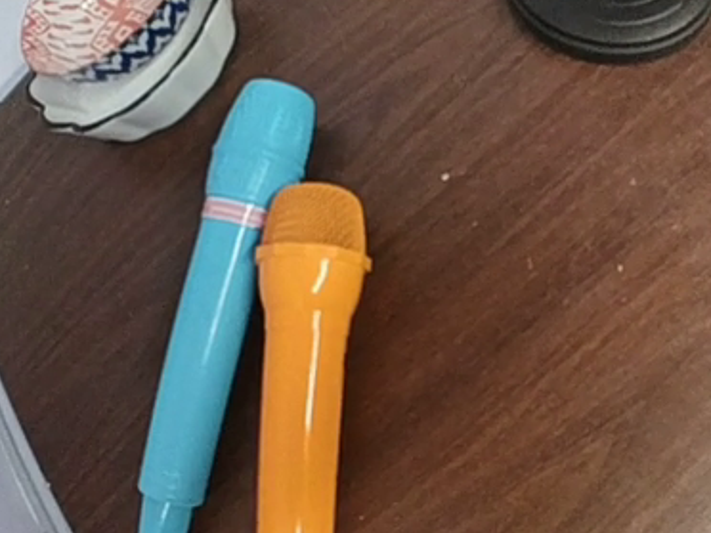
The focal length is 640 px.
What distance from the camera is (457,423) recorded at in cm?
26.6

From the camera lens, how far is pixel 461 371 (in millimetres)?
272

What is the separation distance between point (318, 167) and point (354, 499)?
0.16 meters

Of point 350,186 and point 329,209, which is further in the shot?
point 350,186

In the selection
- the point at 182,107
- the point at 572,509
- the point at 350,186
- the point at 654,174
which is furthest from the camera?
the point at 182,107

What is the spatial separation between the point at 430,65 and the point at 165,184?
0.520 ft

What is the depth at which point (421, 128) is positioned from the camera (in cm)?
30.8

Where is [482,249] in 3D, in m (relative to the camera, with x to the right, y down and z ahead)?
(0.056, -0.008, 0.282)

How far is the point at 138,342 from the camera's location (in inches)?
12.97

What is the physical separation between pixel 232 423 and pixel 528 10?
247 mm

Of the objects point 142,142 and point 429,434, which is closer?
point 429,434

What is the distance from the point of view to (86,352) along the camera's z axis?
0.34 metres

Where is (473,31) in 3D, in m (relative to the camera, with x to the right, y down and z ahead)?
(0.059, -0.122, 0.313)

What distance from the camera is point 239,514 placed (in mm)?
287

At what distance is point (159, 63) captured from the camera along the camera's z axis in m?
0.33

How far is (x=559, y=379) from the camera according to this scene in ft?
0.84

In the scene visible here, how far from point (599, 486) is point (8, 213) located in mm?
389

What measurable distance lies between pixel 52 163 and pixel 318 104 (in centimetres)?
18.9

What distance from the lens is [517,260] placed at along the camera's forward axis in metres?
0.28

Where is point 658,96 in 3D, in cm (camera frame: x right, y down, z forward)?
(14.1, -8.2, 27.3)

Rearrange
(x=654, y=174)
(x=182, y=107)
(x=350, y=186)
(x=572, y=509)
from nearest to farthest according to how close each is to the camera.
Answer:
(x=572, y=509), (x=654, y=174), (x=350, y=186), (x=182, y=107)

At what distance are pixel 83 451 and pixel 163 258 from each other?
4.56 inches

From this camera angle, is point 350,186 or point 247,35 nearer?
point 350,186
